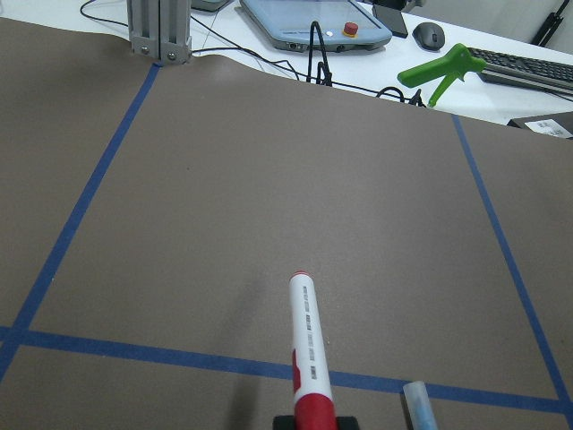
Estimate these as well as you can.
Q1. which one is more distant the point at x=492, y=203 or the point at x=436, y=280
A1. point at x=492, y=203

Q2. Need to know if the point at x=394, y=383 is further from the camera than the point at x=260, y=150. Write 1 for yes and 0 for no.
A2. 0

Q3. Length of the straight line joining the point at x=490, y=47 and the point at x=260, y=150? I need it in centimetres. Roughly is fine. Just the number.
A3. 95

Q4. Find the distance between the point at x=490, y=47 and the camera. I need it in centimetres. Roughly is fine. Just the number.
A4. 110

